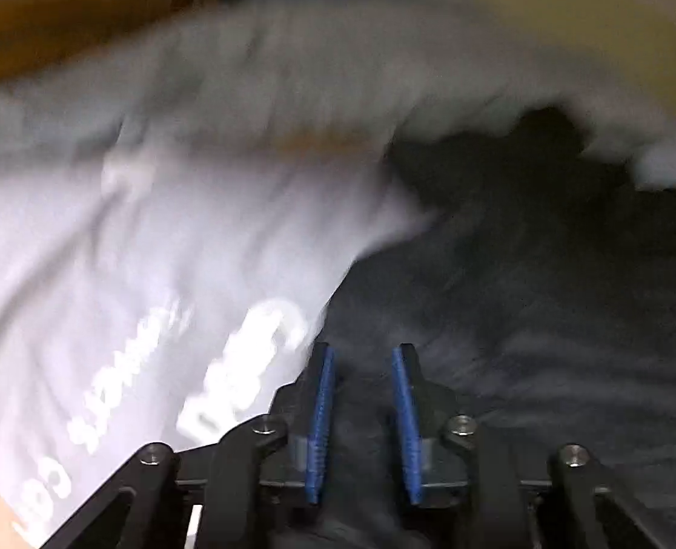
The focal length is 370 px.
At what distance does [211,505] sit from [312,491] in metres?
0.020

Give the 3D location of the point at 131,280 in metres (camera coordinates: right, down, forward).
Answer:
(-0.125, 0.005, 0.200)

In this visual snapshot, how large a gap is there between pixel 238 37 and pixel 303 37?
11.9 centimetres

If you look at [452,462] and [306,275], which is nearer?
[452,462]

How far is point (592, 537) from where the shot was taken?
0.041 meters

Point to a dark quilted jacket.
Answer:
[575, 308]

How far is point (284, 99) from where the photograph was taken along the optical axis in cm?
51.0

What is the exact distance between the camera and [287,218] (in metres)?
0.307

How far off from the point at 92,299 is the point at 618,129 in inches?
34.74

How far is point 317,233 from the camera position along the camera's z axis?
0.957ft

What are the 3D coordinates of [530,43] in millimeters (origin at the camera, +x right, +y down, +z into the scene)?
(453, -549, 675)

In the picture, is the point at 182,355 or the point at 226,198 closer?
the point at 182,355

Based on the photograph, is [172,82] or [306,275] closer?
[306,275]

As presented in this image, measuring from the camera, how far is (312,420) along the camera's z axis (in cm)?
8.3

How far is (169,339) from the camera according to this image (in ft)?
0.560

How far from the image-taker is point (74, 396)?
12.9cm

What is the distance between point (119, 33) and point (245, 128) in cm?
64.0

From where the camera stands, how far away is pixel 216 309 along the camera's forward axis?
7.74 inches
